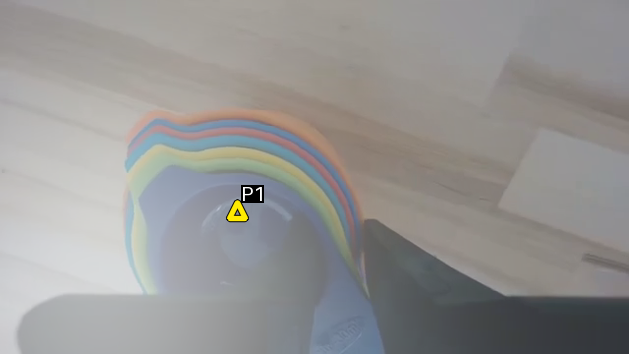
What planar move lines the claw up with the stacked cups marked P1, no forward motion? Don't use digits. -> Left by four centimetres, up by one centimetre.
